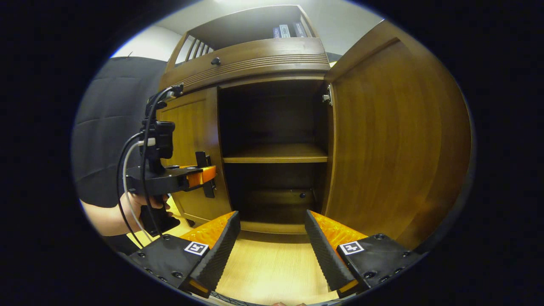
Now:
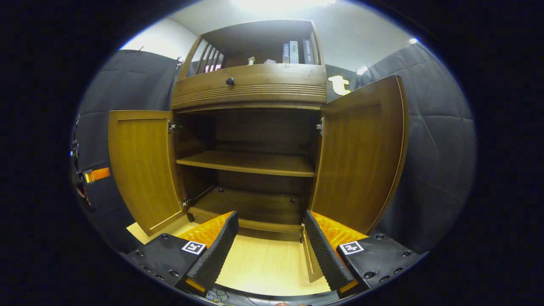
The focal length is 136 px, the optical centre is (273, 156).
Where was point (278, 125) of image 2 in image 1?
[278, 111]
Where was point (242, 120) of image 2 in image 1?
[239, 110]
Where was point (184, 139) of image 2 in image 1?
hidden
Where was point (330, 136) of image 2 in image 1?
[342, 103]
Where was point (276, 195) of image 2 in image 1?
[285, 191]
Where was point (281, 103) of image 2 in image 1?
[276, 76]
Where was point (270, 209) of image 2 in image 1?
[279, 207]
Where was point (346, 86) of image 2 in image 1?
hidden
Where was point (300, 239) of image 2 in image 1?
hidden
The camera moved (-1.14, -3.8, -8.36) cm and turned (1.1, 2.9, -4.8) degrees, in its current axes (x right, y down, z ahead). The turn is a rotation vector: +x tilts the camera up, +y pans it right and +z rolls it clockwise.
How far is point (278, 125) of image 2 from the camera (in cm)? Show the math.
Same point in image 1: (278, 111)
Lens distortion: too large to triangulate
Estimated depth ≈ 68.2 cm
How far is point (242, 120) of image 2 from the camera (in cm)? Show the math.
Same point in image 1: (239, 110)
Lens distortion: too large to triangulate
Estimated depth ≈ 69.5 cm
